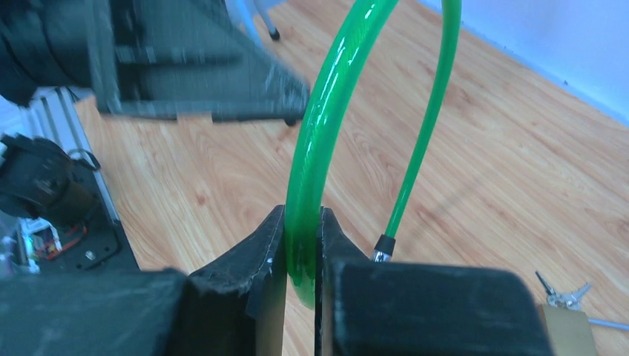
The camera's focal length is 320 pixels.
**Question:** Find the depth of point <257, 285>.
**Answer:** 2.9 inches.

**Question:** What is the depth value of point <567, 30>?
**Answer:** 19.9 inches.

**Question:** Quick one: depth of point <47, 136>?
**Answer:** 22.4 inches.

**Question:** Quick one: point <538, 30> nearer the lens than point <61, 30>? Return a boolean.
**Answer:** False

**Question:** How far does point <257, 285> sit from point <280, 124>?
**Answer:** 19.0 inches.

**Question:** What is the distance between the camera and point <280, 124>?
**Answer:** 21.2 inches.

**Question:** What's the depth to point <101, 216>?
**Answer:** 18.4 inches.

